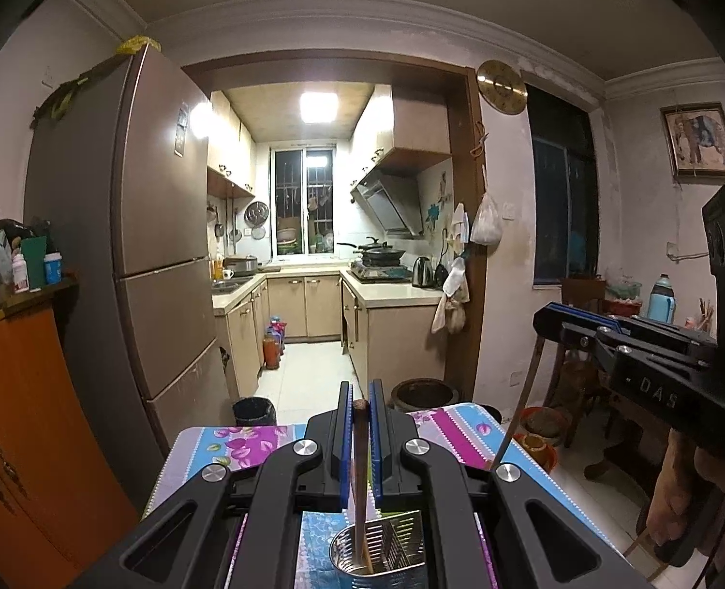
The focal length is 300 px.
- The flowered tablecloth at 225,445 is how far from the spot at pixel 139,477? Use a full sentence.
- A string stretched from the spot at pixel 139,477 to the flowered tablecloth at 225,445 would measure 58.5 centimetres.
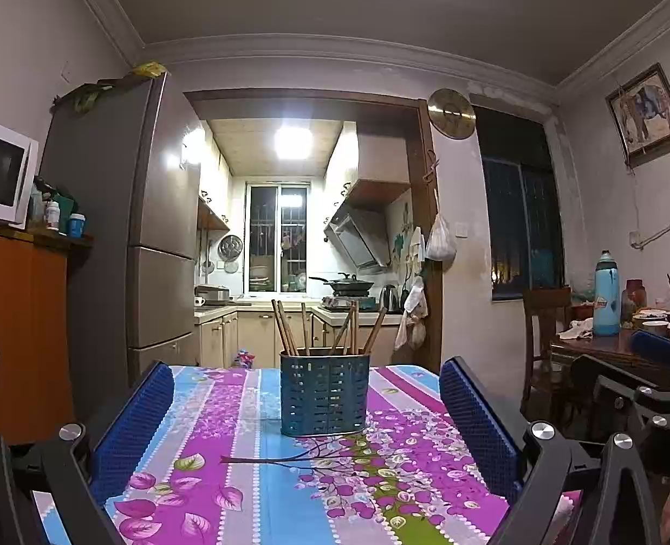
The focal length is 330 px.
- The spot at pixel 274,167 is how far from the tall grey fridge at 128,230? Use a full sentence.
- A string stretched from the tall grey fridge at 128,230 to the spot at pixel 274,167 would measure 283.4 centimetres.
